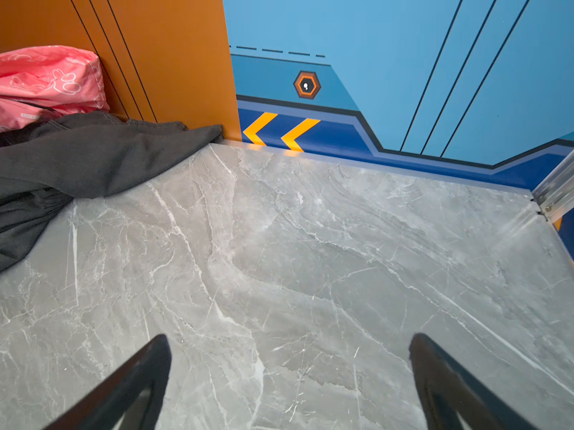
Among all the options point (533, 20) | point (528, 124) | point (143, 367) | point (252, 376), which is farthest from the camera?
point (528, 124)

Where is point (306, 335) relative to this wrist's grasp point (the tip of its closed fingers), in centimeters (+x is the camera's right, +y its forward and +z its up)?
(2.2, 17.9, -7.8)

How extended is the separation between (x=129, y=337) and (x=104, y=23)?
48.6cm

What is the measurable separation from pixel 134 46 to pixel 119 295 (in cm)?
40.6

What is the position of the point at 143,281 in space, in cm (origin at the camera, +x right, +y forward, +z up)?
(-18.2, 31.2, -7.9)

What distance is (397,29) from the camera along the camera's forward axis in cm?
32.7

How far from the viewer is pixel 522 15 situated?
0.943 feet

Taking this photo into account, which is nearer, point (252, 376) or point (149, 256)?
point (252, 376)

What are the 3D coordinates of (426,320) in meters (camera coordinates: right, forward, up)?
(0.163, 0.283, -0.115)

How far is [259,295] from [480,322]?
26.3 centimetres

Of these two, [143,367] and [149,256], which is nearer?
[143,367]

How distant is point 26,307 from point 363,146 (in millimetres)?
539

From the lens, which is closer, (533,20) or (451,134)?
(533,20)

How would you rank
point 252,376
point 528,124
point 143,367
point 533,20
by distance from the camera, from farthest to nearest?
point 528,124
point 533,20
point 252,376
point 143,367

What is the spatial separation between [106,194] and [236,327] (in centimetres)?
28.8

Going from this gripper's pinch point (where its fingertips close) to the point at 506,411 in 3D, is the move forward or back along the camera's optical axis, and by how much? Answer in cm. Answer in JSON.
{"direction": "back", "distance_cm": 3.6}

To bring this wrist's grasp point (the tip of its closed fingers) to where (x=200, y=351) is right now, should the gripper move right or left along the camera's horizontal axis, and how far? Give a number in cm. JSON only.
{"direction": "left", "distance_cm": 9.3}

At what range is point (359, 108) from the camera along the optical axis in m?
0.416

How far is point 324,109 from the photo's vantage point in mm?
432

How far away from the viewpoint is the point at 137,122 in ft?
1.660

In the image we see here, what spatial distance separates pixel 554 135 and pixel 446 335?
35.9cm

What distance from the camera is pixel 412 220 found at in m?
0.372

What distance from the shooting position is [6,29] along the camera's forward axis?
47.4 cm

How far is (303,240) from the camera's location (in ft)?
1.144

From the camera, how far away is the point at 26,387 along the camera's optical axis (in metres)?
0.246

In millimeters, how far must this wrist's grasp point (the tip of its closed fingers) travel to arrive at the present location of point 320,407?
190

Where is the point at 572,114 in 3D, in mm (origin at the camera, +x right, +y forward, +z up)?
(422, 346, 140)
